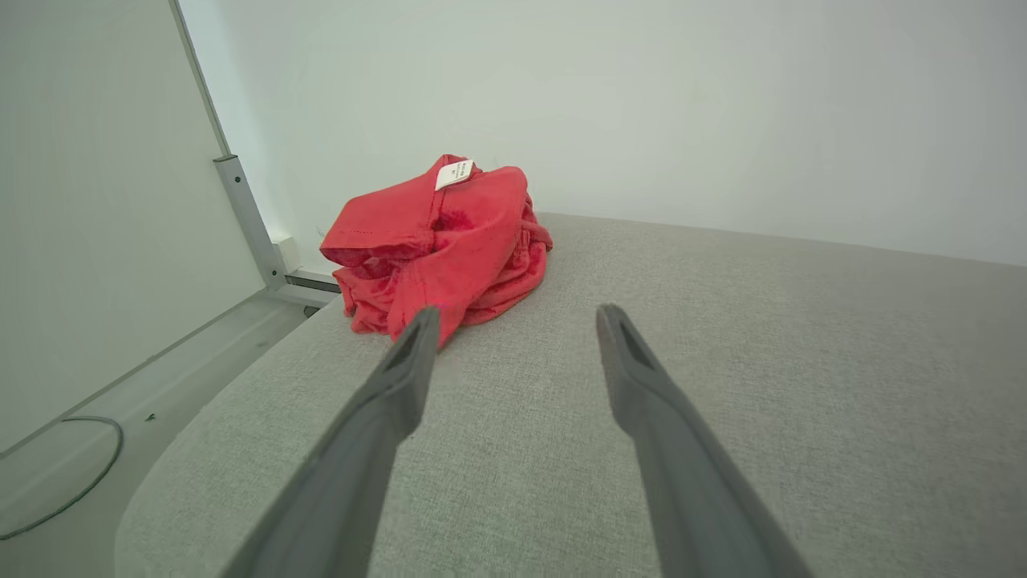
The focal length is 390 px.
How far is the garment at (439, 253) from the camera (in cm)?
33.4
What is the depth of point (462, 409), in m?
0.25
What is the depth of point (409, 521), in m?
0.20
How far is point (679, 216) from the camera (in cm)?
64.9
